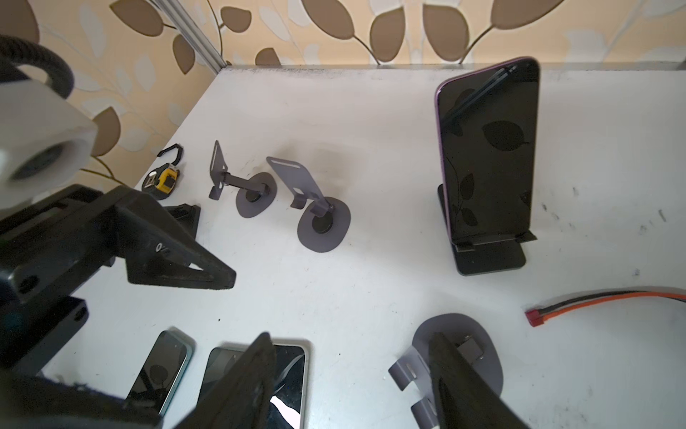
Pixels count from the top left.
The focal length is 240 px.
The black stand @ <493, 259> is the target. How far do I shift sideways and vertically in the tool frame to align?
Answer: right 161 millimeters, down 81 millimeters
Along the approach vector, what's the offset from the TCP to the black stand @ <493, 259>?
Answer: 153 millimeters
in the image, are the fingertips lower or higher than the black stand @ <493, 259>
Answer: lower
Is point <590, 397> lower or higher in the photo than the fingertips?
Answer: lower
